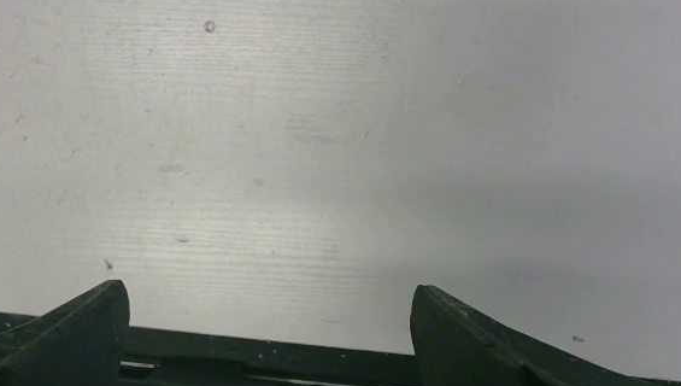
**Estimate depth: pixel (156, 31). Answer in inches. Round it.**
11

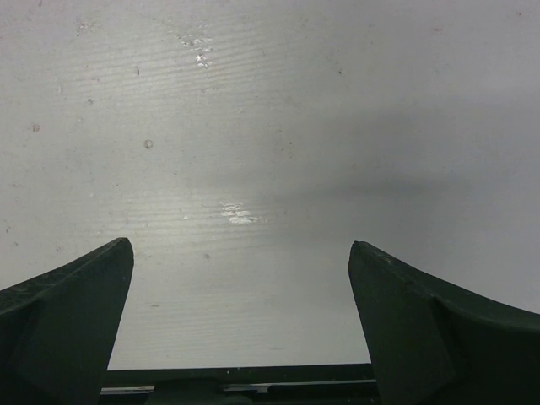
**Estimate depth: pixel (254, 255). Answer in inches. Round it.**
10

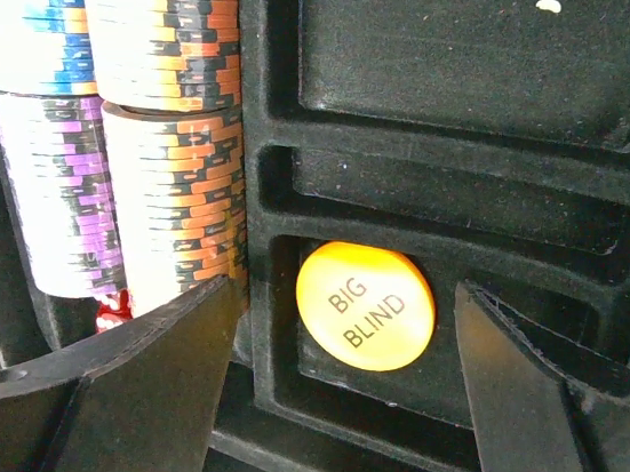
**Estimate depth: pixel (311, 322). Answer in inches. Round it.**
7

